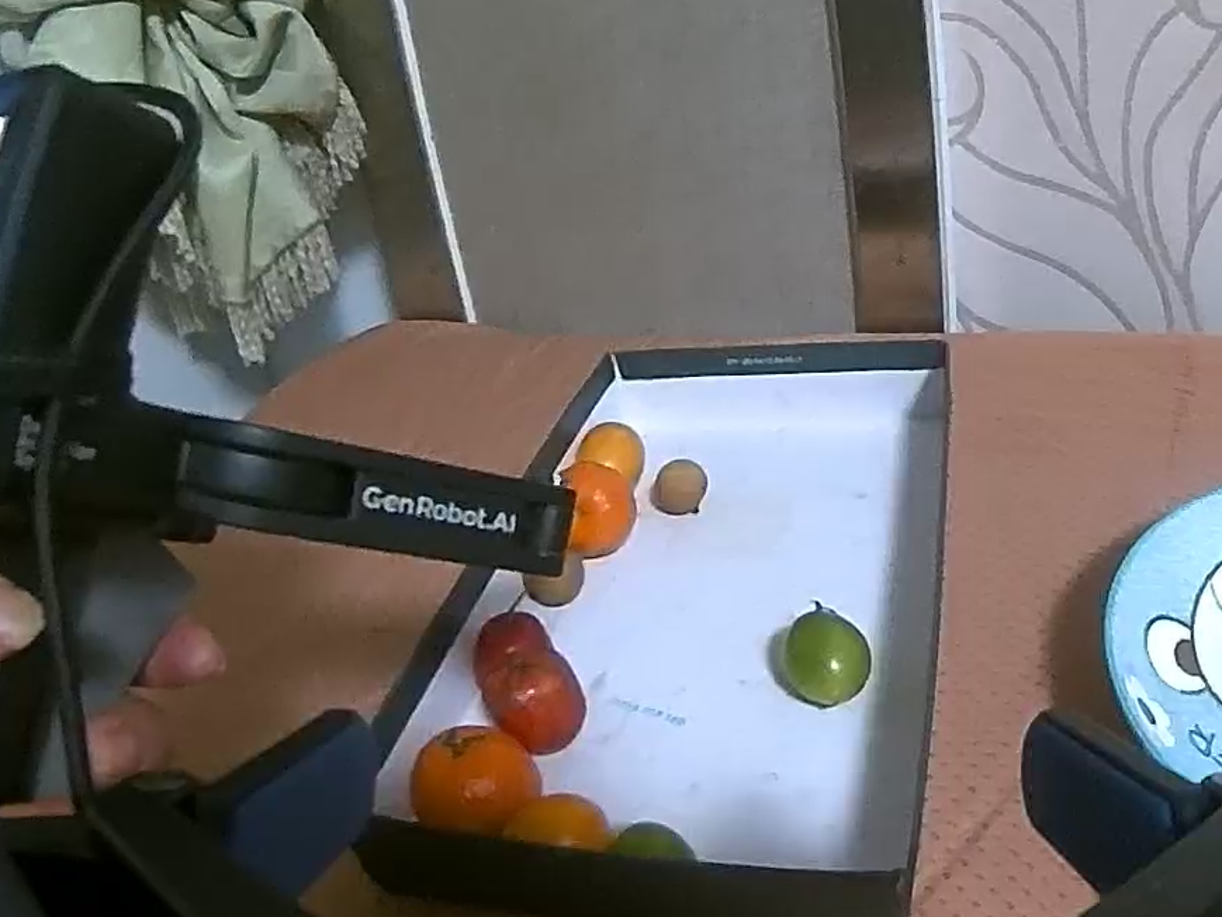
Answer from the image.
Vertical direction in the photo, the box at (820,447) to the green fruit at (827,657): down.
For the box at (820,447) to be centred across the width of the image, it must move to the left.
To be in the horizontal centre of the wrist-camera image, the green fruit at (827,657) would need to be nudged to the left.
